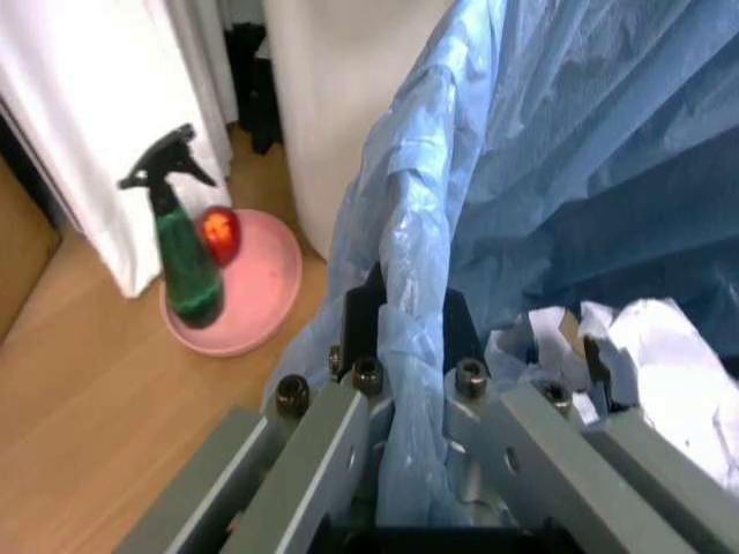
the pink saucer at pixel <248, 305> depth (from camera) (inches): 23
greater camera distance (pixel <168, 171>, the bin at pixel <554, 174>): pixel <168, 171>
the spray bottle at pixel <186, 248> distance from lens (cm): 49
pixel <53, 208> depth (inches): 24
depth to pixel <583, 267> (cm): 23
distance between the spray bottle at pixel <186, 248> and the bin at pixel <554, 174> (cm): 45
